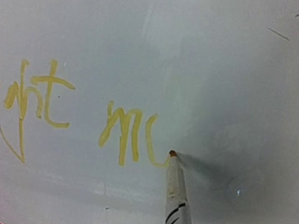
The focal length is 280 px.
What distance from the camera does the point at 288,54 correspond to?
0.11 m

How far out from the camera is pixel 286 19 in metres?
0.10

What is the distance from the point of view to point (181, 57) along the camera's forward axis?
0.394 feet

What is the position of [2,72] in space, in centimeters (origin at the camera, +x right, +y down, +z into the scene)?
(-8.6, -2.3, 14.9)

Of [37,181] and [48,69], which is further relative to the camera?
[37,181]

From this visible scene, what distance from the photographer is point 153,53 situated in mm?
123

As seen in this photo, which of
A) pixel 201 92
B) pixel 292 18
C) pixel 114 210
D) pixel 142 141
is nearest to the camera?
pixel 292 18

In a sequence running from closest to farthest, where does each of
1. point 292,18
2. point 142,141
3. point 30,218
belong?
point 292,18, point 142,141, point 30,218

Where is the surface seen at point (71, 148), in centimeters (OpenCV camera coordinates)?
(-4.6, 2.1, 16.1)

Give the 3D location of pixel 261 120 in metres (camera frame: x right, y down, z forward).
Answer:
(0.052, 0.004, 0.124)

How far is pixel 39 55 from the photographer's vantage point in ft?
0.45

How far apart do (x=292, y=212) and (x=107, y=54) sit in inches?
5.32

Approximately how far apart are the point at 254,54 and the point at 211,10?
26 mm

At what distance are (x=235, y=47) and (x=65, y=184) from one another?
0.443 feet

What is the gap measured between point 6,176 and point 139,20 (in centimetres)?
15.6

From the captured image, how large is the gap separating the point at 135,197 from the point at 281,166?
3.41 inches

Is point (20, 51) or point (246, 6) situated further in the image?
point (20, 51)

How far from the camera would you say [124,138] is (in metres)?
0.15

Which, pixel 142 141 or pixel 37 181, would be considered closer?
pixel 142 141

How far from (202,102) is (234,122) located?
18mm

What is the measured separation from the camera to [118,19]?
11.9 cm

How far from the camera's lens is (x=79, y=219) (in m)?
0.19

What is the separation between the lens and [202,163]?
0.14m
